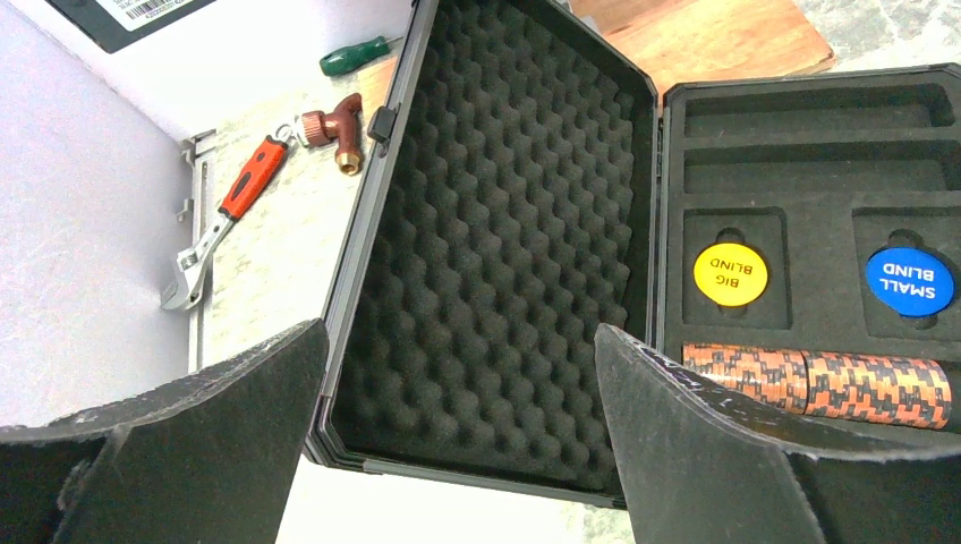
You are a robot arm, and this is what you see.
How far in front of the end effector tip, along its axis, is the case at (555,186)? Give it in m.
around 0.179 metres
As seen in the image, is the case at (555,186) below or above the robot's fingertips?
above
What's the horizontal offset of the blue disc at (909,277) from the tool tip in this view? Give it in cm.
28.6 centimetres right
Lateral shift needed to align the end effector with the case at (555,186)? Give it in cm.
5.7 centimetres right
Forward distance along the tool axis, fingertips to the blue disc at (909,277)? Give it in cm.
around 12.1 centimetres
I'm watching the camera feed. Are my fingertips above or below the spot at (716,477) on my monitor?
above
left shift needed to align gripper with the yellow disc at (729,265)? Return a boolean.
false
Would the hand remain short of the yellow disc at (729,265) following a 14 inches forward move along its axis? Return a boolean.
false
